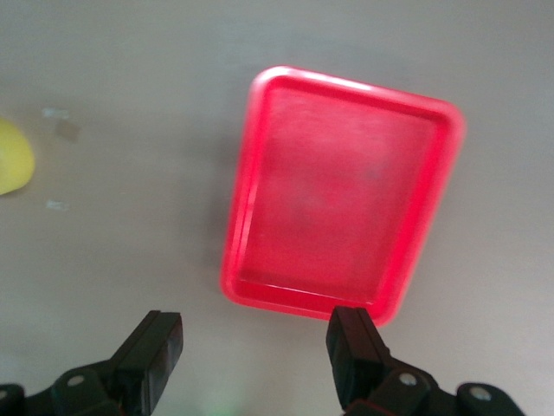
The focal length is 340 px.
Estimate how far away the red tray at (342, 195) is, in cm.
47.4
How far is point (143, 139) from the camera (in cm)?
45.2
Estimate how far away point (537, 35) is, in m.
0.402
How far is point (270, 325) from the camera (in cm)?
54.2
